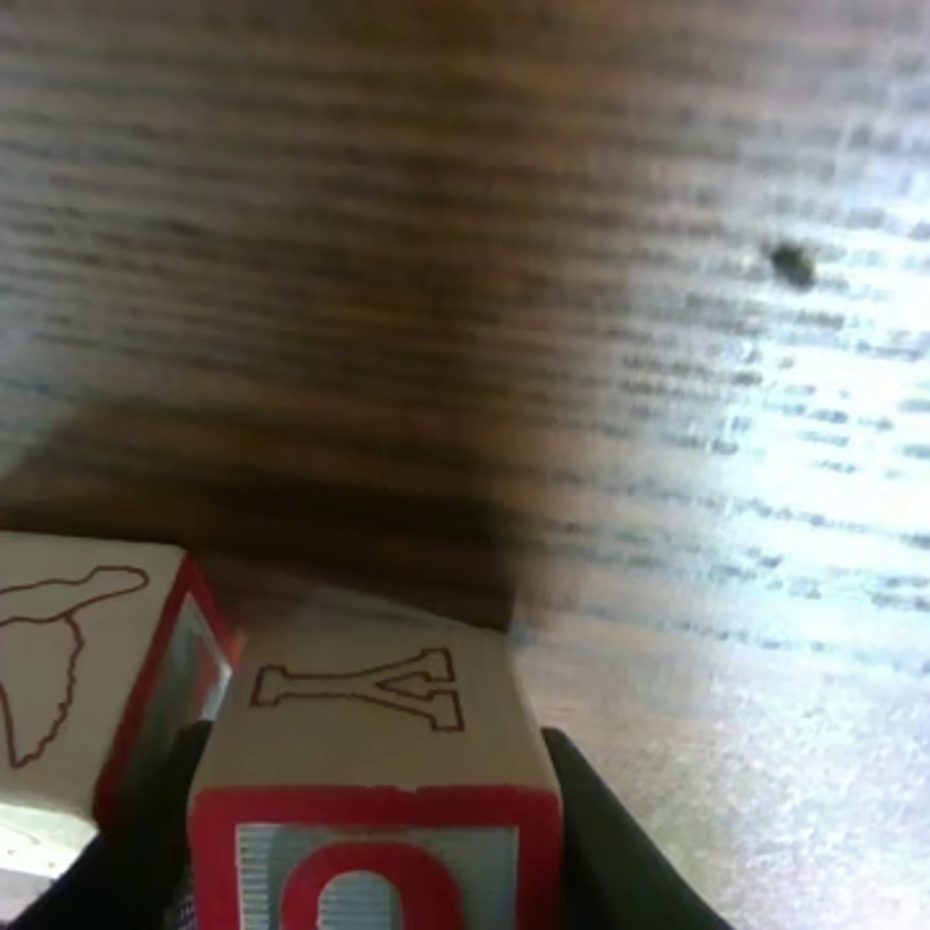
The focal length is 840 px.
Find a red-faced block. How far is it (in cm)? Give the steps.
Location: (375, 804)
Endpoints: (197, 777), (554, 777)
Apparent size = 554 - 197 = 357 px
True size ≈ 3.0 cm
Depth = focal length · true size / apparent size = 840 · 3.0 / 357 = 7.1 cm
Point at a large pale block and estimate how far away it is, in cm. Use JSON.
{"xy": [50, 662], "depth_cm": 8.3}
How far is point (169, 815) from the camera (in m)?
0.07
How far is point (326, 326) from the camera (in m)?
0.06
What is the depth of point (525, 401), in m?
0.07
